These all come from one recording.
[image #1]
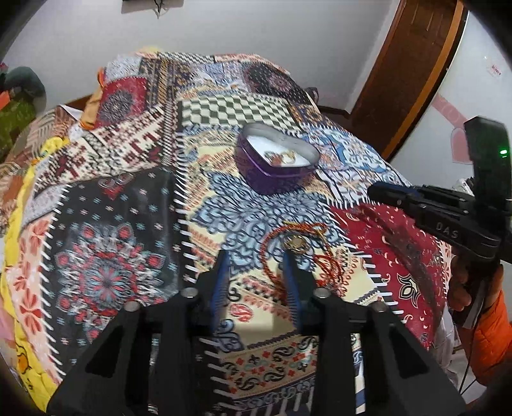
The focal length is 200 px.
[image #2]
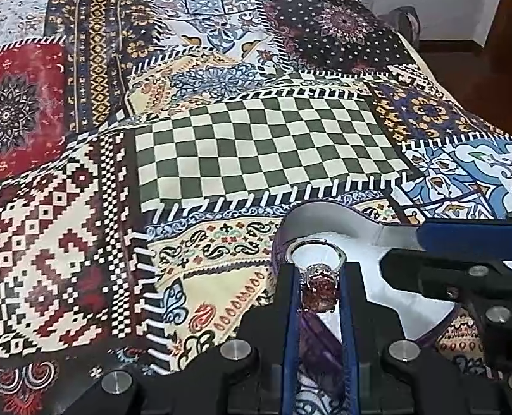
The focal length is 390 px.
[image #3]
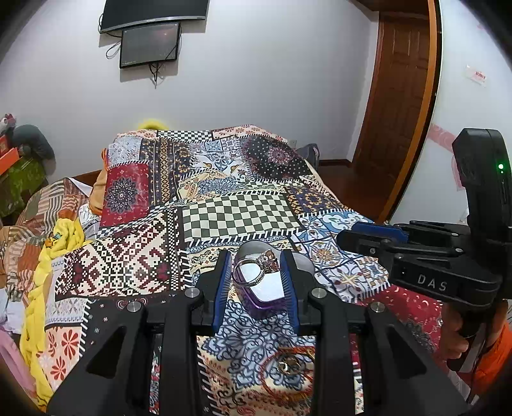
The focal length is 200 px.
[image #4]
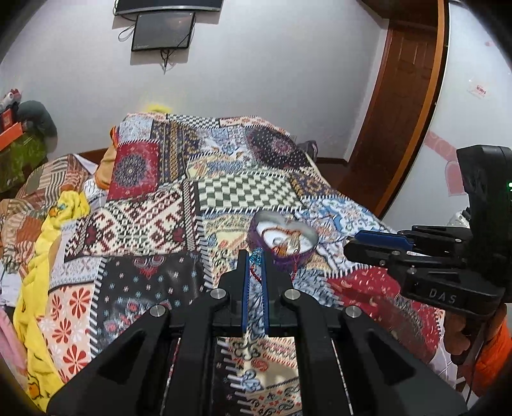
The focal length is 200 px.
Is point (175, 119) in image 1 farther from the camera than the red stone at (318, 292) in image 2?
yes
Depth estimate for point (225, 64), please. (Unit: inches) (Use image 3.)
44.3
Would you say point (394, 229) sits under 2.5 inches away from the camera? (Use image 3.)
no
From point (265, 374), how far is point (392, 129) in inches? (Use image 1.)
79.3
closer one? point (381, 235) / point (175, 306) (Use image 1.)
point (175, 306)
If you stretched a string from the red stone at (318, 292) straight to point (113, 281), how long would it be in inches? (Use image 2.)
5.6
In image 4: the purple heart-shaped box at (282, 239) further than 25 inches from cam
no
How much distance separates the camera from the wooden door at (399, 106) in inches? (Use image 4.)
53.3
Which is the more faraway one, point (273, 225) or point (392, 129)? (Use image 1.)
point (392, 129)
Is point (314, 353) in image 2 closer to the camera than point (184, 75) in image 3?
yes
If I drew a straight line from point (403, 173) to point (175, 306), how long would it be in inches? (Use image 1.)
54.6
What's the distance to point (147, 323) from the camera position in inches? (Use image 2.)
7.8
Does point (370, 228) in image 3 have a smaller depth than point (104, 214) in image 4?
yes
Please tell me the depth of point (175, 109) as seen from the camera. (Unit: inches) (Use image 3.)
47.3
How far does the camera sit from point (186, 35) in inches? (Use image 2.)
21.2
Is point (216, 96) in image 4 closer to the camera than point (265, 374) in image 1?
no
